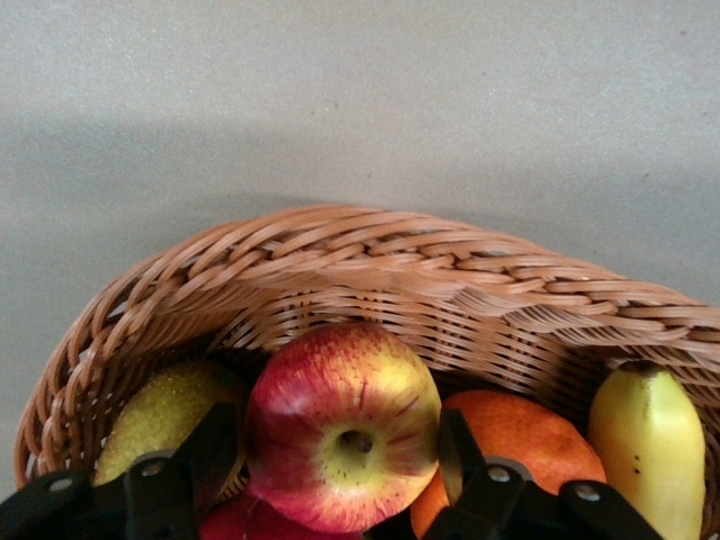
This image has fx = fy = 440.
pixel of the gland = No gland in this image
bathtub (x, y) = Not found
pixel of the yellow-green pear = 164,417
